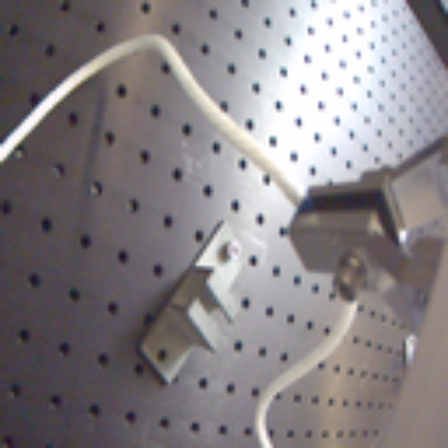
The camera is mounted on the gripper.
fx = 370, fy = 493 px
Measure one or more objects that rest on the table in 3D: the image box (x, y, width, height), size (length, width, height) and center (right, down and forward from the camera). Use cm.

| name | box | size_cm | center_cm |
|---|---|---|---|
| metal bracket | [140, 224, 102, 158] | [8.8, 3.2, 2.8] | [-1.3, 3.9, 23.5] |

